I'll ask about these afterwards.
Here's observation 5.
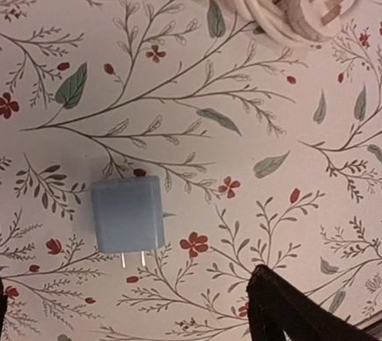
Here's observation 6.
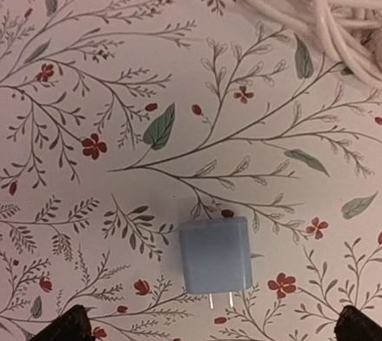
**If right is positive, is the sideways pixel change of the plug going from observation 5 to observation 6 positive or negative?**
positive

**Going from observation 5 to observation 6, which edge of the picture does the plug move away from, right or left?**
left

